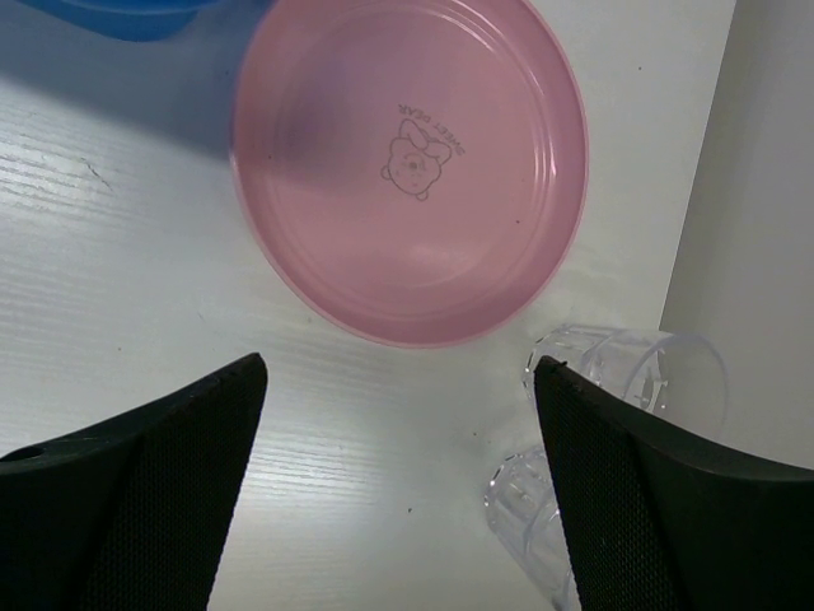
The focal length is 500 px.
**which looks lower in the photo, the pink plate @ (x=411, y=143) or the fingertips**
the fingertips

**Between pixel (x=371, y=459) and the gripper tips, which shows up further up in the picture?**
the gripper tips

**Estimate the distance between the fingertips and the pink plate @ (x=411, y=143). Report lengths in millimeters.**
160 mm

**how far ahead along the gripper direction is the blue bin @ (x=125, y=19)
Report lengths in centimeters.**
14 cm

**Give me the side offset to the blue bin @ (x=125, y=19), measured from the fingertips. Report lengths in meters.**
left: 0.12 m

